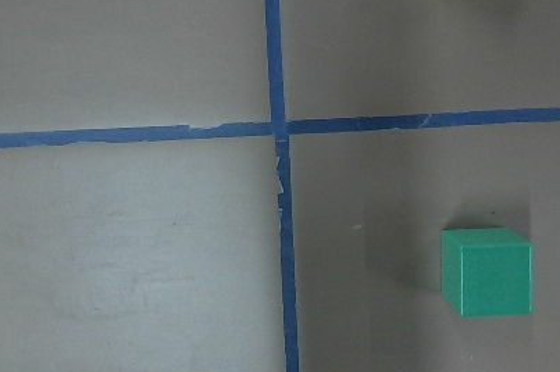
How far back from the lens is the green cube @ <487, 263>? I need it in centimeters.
The depth is 41.8 centimeters.
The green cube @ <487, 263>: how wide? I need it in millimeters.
I'd estimate 60 millimeters.
